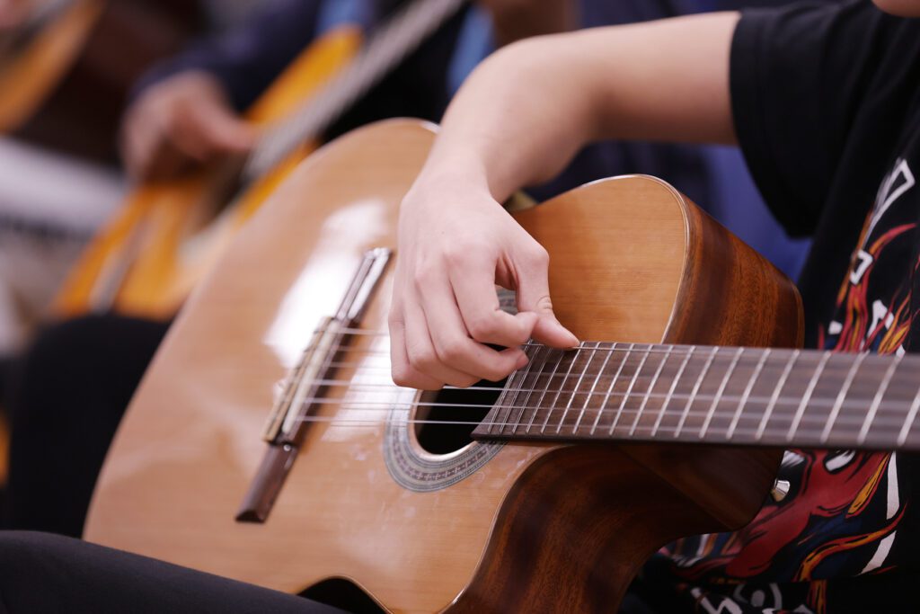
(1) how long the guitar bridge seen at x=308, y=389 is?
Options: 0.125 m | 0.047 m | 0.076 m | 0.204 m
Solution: 0.204 m
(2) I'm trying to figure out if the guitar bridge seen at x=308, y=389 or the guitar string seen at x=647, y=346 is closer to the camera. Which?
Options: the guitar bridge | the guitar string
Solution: the guitar string
